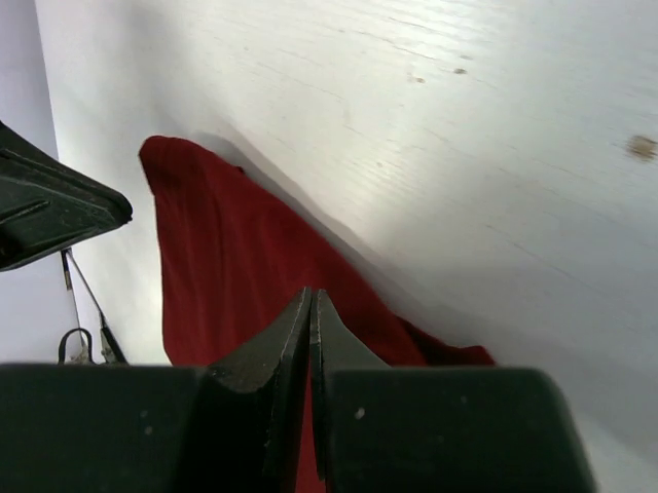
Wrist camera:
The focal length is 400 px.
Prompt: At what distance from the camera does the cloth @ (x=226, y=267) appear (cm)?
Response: approx. 22.9 centimetres

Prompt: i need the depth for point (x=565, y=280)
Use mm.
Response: approx. 115 millimetres

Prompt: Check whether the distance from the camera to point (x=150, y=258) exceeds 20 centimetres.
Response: yes

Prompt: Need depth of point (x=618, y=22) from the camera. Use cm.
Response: approx. 9.4 centimetres

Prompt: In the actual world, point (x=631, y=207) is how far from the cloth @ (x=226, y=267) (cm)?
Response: approx. 18.8 centimetres

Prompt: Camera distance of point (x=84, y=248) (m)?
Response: approx. 0.654 metres

